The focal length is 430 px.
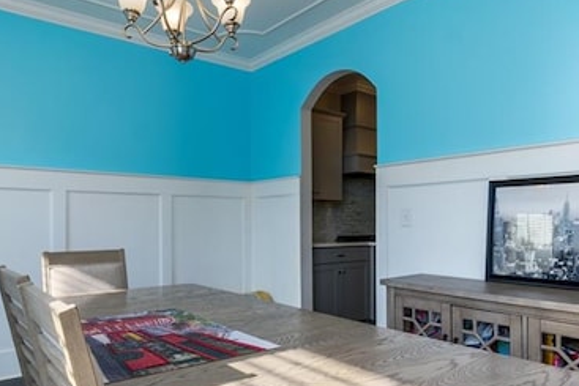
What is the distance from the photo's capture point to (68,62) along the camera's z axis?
3298 mm

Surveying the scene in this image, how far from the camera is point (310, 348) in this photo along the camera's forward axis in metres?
1.18

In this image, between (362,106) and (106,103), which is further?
(362,106)

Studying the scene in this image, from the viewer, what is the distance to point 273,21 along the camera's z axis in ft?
11.6

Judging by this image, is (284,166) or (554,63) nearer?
(554,63)

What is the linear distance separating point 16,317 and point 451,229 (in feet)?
7.69

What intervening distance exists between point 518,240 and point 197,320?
5.80 ft

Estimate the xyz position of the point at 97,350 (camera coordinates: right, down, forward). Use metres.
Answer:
(-0.55, 0.45, 1.16)

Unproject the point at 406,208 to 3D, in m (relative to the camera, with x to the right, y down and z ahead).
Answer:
(0.78, 0.12, 2.99)

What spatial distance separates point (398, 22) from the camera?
3152 mm

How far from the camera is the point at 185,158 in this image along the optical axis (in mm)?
3865

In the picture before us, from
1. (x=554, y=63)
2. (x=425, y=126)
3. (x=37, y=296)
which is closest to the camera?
(x=37, y=296)

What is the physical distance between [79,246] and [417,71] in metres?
2.71

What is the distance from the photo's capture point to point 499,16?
8.71 ft

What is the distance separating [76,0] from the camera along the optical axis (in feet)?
10.3

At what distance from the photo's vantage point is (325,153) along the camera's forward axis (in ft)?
15.3

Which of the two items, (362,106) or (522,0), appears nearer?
(522,0)

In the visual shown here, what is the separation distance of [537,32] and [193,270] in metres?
2.96

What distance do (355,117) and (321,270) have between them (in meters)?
1.88

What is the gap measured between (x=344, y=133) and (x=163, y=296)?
138 inches

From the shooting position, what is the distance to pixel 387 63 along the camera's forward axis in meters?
3.20

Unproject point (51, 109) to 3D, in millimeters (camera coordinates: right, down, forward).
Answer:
(-1760, -603, 3183)

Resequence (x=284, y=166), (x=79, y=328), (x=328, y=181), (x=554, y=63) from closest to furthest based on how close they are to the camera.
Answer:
1. (x=79, y=328)
2. (x=554, y=63)
3. (x=284, y=166)
4. (x=328, y=181)
